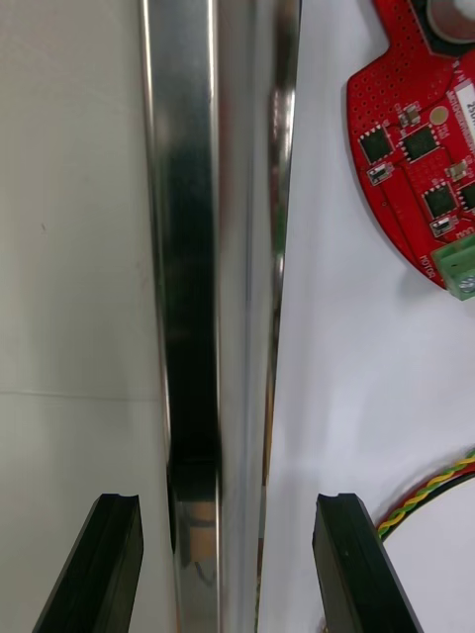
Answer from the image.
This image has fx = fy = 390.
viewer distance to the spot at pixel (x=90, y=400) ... 11.3 cm
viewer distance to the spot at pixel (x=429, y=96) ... 7.8 cm
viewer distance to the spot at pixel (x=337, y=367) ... 10.4 cm
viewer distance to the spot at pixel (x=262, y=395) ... 10.4 cm
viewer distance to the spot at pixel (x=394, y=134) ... 8.2 cm
